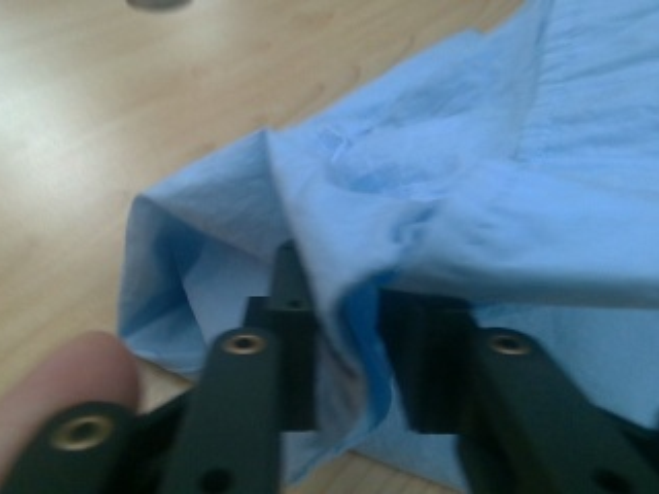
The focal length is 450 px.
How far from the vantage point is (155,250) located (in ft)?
0.479

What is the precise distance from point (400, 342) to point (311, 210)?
0.117ft

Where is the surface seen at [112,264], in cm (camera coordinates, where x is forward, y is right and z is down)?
(17.1, -8.6, 0.7)

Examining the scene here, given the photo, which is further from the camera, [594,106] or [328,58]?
[328,58]

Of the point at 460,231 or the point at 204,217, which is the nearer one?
the point at 460,231

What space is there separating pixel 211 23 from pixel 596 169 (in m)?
0.280

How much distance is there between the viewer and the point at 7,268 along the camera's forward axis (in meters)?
0.164

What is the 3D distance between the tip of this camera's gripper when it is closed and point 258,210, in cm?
3.2

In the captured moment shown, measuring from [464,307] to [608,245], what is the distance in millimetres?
31

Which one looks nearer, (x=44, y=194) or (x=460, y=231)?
(x=460, y=231)

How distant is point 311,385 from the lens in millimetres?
79

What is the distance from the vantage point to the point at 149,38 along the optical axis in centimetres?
28.3

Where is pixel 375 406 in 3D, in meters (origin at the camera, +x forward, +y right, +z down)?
(0.090, 0.009, 0.032)

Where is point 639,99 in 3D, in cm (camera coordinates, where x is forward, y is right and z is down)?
(11.3, 7.7, -3.6)

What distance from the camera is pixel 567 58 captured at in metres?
0.125

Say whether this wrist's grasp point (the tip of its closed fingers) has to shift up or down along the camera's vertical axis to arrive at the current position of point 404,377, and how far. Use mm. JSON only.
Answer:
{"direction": "down", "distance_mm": 18}

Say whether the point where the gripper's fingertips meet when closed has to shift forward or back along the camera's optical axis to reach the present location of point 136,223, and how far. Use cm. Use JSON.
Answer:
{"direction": "forward", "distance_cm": 2.5}

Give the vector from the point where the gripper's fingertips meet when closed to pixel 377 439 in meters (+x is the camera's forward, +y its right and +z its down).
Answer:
(0.021, 0.009, 0.051)

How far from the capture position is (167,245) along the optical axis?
0.486 feet

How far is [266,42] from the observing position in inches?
11.60

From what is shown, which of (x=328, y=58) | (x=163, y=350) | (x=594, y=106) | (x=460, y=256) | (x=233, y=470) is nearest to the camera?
(x=233, y=470)

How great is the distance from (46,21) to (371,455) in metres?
0.328

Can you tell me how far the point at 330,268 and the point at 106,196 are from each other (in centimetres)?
14.8

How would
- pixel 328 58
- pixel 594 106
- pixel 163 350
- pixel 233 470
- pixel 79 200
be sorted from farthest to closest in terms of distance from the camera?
pixel 328 58
pixel 79 200
pixel 163 350
pixel 594 106
pixel 233 470

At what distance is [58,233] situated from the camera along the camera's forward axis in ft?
0.583

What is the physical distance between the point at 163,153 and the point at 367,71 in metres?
0.143

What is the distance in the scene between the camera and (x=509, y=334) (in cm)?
7.6
